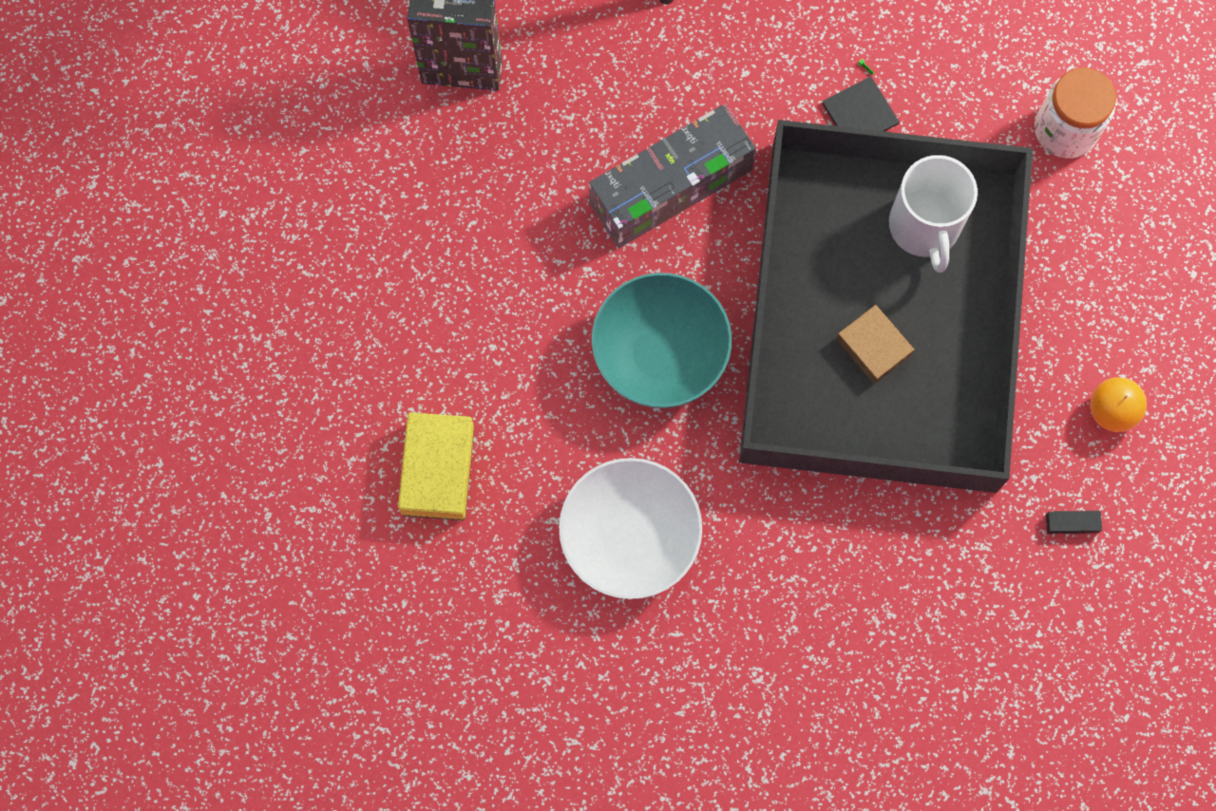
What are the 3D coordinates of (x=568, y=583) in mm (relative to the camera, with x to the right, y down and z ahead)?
(-45, 204, 2261)

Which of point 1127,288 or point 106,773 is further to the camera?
point 1127,288

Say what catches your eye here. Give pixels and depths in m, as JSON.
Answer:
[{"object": "box", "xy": [456, 43], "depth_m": 2.293}, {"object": "block", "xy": [1073, 521], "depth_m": 2.261}]

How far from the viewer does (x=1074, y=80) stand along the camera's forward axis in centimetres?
230.8

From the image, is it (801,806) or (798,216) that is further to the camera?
(798,216)

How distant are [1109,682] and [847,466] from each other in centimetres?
38.1

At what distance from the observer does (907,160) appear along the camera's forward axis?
2379 millimetres

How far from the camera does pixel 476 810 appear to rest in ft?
7.208

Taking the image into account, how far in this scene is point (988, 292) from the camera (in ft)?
7.699

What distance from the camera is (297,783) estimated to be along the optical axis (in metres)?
2.204

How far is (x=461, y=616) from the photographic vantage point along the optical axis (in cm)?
225.2

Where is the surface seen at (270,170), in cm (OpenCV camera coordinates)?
(-40.8, -28.4, 238.9)

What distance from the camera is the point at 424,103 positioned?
7.911ft

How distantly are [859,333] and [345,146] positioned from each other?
25.97 inches

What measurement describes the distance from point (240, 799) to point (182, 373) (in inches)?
19.68

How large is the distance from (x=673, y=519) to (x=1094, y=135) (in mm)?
673

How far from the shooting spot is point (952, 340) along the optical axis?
7.650 ft
